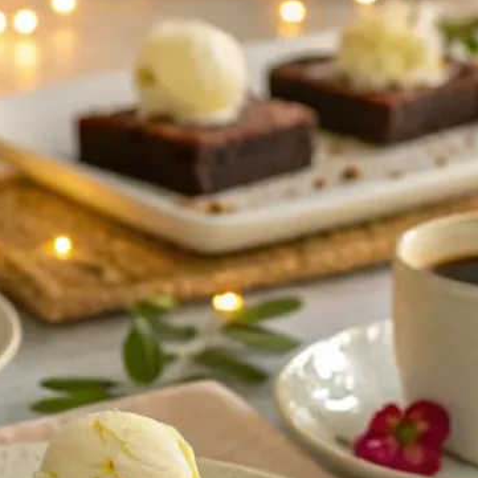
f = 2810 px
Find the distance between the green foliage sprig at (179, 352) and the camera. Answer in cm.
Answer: Around 107.8 centimeters.
